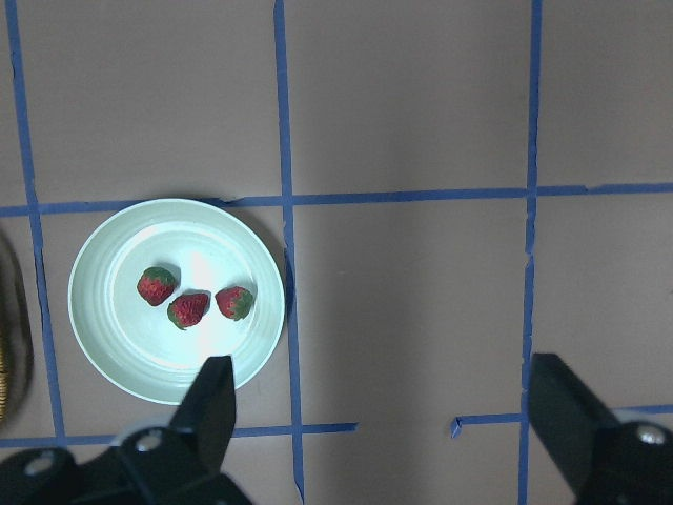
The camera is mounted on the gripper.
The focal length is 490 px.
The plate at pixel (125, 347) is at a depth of 19 inches.
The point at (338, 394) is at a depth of 20 inches.
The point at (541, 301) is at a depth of 20 inches.
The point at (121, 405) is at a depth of 19 inches.
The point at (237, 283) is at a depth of 19 inches.
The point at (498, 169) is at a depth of 19 inches.
